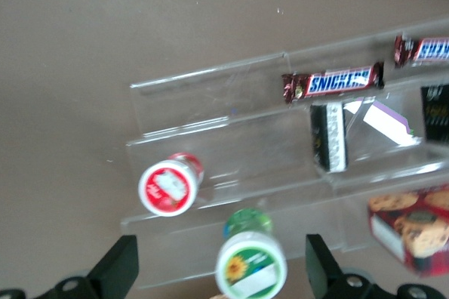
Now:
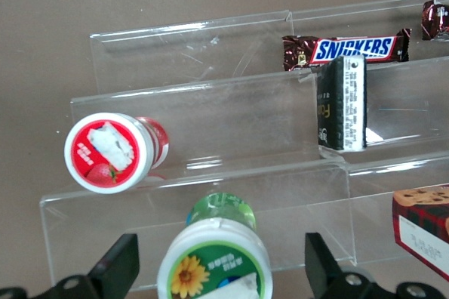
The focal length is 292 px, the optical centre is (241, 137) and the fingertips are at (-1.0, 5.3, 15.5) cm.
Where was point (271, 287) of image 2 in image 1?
[285, 270]
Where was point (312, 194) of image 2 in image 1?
[310, 203]
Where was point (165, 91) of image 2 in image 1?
[196, 131]
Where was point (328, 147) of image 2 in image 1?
[320, 167]
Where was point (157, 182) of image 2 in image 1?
[201, 203]
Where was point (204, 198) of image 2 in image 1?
[235, 213]
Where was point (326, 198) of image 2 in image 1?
[320, 206]
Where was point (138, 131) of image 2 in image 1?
[187, 173]
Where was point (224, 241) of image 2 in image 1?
[254, 246]
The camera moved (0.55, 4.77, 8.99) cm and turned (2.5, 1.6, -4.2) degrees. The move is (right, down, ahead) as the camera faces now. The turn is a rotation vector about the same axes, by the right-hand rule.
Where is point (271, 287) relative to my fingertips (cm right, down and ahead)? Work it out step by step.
In image 1: (285, 270)
Lens distortion: small
With the camera's turn undone = (285, 270) rotated by (-2.5, -1.6, 4.2) degrees = (267, 288)
Parallax in x = 267 - 271 = -4 px, too small to triangulate
Depth ≈ 13.8 cm
Right of the camera = (x - centre x) * depth / focal length = (271 - 241) * 13.8 / 292 = 1.4 cm
Down from the camera = (y - centre y) * depth / focal length = (287 - 137) * 13.8 / 292 = 7.1 cm
From the fingertips = (right, down, depth) - fingertips = (1.4, 7.1, 13.8) - (-1.0, 5.3, 15.5) = (2.4, 1.8, -1.7) cm
Would the fingertips close on that exact spot? maybe
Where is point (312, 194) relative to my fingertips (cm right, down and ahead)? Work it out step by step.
In image 1: (310, 203)
Lens distortion: small
With the camera's turn undone = (310, 203) rotated by (-2.5, -1.6, 4.2) degrees = (297, 221)
Parallax in y = 221 - 194 = 27 px
Pixels from centre = 221 - 137 = 84 px
Depth = (focal length * move down - pixels from centre * move ahead) / parallax = (292 * 4.77 - 84 * 8.99) / 27 = (1392.84 - 755.16) / 27 = 637.68 / 27 = 23.6 cm
Right of the camera = (x - centre x) * depth / focal length = (312 - 241) * 23.6 / 292 = 5.7 cm
Down from the camera = (y - centre y) * depth / focal length = (194 - 137) * 23.6 / 292 = 4.6 cm
From the fingertips = (right, down, depth) - fingertips = (5.7, 4.6, 23.6) - (-1.0, 5.3, 15.5) = (6.7, -0.7, 8.1) cm
Would the fingertips close on that exact spot? no
